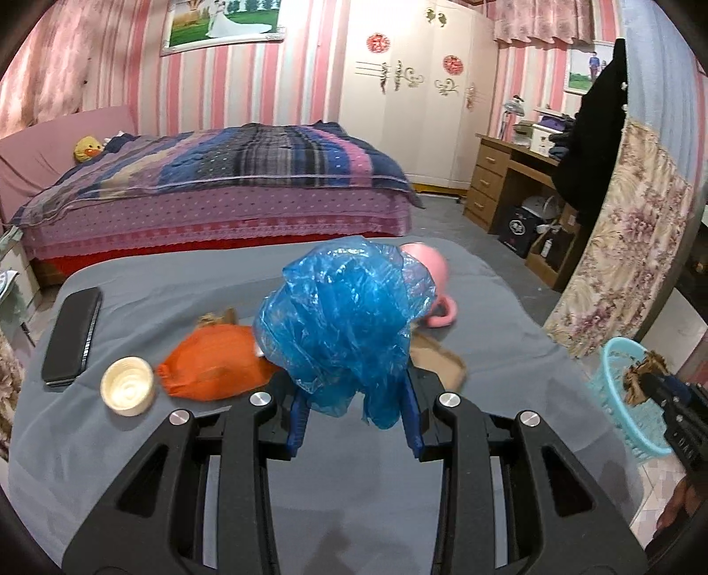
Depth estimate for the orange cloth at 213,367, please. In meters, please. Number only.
0.199
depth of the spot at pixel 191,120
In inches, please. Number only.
82.0
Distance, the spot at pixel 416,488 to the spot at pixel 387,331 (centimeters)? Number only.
16.5
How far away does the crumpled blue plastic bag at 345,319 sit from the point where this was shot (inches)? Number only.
3.1
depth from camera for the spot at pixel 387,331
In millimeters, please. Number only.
81
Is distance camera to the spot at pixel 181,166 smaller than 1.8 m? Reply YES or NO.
YES
